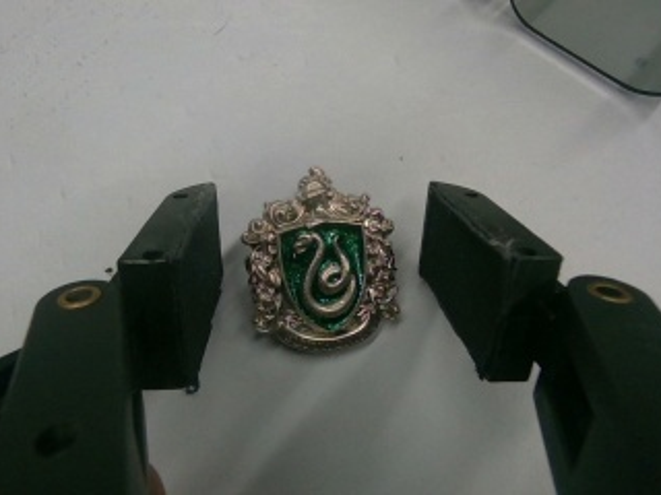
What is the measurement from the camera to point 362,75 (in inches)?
5.15

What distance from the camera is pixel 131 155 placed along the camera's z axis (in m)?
0.12

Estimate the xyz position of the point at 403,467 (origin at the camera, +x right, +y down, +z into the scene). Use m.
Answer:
(0.015, 0.046, 0.094)

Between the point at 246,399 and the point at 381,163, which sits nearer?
the point at 246,399

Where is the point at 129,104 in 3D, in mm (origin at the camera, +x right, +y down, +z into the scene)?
(-56, -40, 121)

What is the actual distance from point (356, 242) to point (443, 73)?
66 millimetres

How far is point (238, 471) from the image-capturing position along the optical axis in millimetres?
90

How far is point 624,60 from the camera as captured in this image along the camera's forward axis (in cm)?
13.9

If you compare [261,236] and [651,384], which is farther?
[261,236]

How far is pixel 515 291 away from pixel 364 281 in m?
0.03

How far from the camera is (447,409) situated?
99mm

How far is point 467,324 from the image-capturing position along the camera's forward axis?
84 mm

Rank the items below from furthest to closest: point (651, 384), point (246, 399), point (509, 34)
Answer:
point (509, 34) → point (246, 399) → point (651, 384)

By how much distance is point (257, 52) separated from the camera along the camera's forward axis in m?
0.13

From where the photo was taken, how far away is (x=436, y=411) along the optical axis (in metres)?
0.10

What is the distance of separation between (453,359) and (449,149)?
0.06 metres

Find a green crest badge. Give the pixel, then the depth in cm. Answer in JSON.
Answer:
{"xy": [321, 275], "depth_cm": 9.6}

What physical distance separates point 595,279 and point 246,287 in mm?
69
